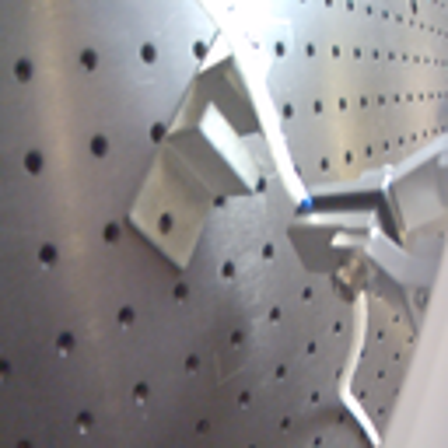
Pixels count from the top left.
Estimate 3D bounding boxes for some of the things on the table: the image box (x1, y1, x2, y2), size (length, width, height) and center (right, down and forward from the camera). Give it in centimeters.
1. metal bracket: [130, 38, 259, 270]; [7.0, 2.9, 2.8]; [-0.4, -2.3, 13.8] cm

